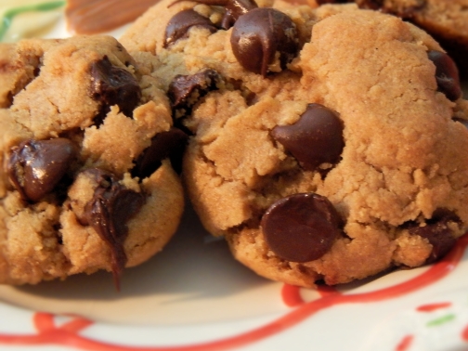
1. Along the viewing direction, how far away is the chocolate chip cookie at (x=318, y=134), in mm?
147 millimeters
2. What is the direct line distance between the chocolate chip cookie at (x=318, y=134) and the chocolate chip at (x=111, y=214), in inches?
1.3 inches
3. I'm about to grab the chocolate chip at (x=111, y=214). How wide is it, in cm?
0.9 centimeters
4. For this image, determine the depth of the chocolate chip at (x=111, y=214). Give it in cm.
14.3 centimeters
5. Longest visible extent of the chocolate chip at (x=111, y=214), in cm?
1.7 centimeters
